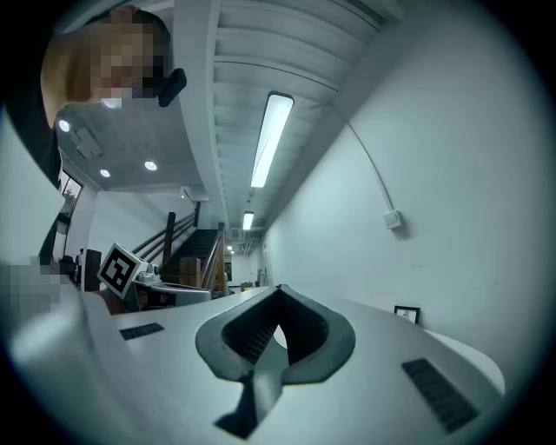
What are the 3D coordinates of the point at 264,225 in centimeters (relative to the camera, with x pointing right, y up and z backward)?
(-42.9, -10.8, -407.4)

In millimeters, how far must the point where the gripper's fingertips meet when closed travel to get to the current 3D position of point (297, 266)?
1871

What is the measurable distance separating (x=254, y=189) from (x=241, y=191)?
26.5 cm

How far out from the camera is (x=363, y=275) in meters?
0.788

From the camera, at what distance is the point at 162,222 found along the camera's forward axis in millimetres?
2660

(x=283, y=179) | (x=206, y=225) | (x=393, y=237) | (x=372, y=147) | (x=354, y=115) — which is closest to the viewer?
(x=393, y=237)

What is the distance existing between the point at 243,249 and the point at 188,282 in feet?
13.270

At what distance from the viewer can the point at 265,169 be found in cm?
143.5

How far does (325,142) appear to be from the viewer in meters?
1.186

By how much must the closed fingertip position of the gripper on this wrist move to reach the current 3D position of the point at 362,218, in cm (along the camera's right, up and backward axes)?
(59.5, 7.8, -71.7)

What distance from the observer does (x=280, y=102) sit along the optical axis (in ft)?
2.495

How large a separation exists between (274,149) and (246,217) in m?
1.957

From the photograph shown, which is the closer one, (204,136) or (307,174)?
(204,136)

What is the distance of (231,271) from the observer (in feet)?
16.066

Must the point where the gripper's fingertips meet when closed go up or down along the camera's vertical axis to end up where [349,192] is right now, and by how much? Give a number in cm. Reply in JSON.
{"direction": "up", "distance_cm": 28.3}

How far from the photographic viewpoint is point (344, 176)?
3.206 feet

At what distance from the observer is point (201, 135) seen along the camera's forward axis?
103.2 cm

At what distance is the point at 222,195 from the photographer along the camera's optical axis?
2.308 metres

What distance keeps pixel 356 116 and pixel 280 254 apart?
2478 millimetres

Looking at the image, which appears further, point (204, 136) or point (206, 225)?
point (206, 225)

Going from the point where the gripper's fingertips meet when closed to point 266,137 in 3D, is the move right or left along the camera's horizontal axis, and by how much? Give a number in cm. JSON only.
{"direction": "left", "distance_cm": 9.9}

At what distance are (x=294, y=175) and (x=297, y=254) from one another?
1203 millimetres

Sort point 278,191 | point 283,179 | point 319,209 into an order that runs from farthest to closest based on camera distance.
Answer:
point 278,191, point 283,179, point 319,209

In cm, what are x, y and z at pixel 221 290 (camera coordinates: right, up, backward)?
(-130.6, -159.4, -271.2)

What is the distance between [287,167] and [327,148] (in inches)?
35.05

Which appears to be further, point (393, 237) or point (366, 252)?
point (366, 252)

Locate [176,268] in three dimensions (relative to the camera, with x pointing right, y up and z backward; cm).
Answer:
(-238.6, -108.3, -254.7)
